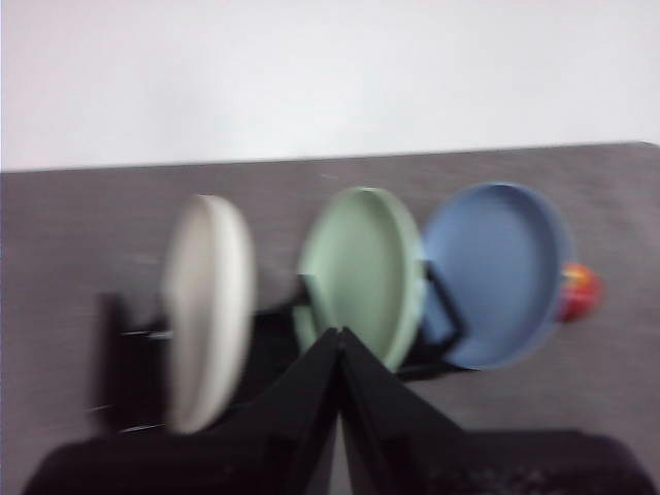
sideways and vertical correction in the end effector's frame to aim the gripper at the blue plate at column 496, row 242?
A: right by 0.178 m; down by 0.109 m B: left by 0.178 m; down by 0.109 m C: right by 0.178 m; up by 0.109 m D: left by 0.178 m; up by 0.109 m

A: right by 0.178 m; down by 0.109 m

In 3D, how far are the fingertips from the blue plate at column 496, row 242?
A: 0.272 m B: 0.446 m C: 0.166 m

B: 0.446 m

